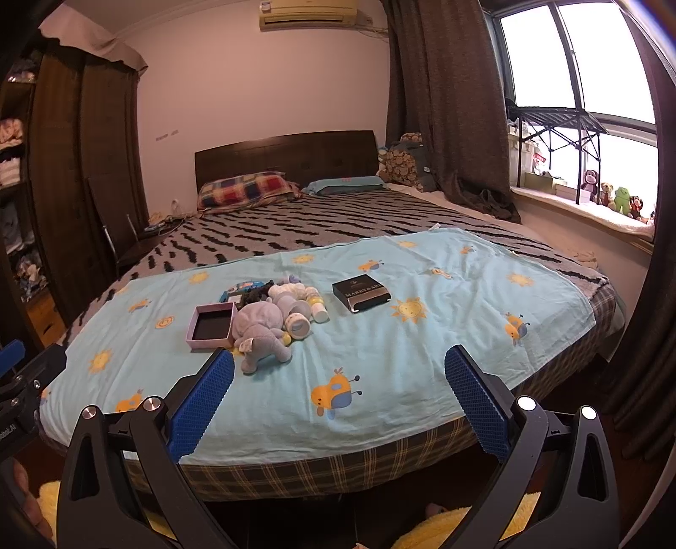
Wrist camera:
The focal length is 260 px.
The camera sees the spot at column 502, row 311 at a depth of 36.4 cm.
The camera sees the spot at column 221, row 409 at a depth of 26.0 cm.
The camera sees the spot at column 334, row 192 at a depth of 170.8 cm.
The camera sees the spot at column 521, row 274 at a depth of 47.2 cm.
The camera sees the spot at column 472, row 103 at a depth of 100.6 cm.
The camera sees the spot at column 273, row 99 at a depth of 169.4 cm.
